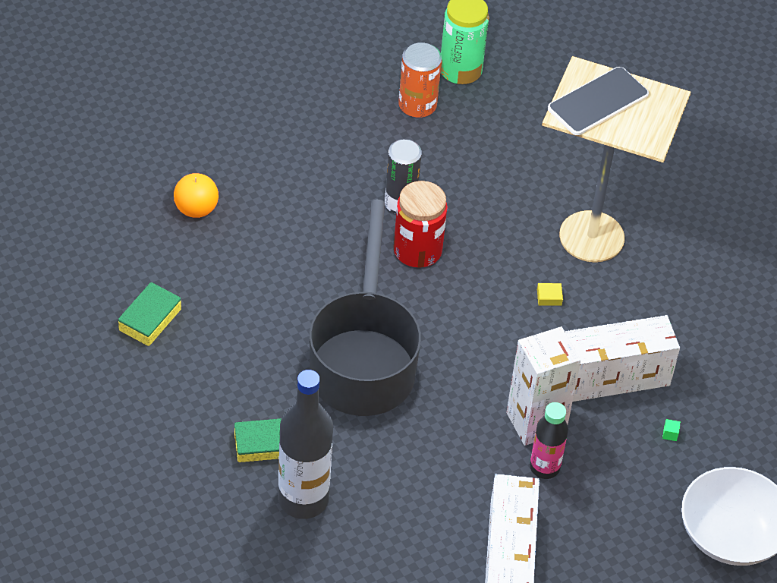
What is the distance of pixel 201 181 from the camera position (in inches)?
142.42

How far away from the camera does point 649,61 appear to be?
12.898 feet

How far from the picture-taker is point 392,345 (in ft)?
11.519

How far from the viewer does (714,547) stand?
3.311 m

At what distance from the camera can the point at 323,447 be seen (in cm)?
317.9

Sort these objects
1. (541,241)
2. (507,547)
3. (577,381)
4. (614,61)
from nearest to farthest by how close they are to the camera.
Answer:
(507,547) < (577,381) < (541,241) < (614,61)

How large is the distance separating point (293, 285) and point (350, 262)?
104 mm

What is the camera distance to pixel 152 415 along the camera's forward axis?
340.9cm

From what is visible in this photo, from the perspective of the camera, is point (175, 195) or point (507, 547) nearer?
point (507, 547)

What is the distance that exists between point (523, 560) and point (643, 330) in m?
0.445

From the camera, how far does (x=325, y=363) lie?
3.483 metres

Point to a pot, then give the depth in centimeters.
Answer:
[365,341], 351.3 centimeters

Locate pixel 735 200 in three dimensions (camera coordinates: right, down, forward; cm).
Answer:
(58.0, -15.2, 374.1)

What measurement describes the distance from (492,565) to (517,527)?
76mm

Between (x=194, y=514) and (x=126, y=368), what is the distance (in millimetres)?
288

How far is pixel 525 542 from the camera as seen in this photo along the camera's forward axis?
3222 mm

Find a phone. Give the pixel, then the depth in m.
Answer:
(598, 100), 3.422 m

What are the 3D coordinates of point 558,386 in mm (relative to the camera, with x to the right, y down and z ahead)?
(253, 141, 3318)

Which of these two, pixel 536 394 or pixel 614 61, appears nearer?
pixel 536 394
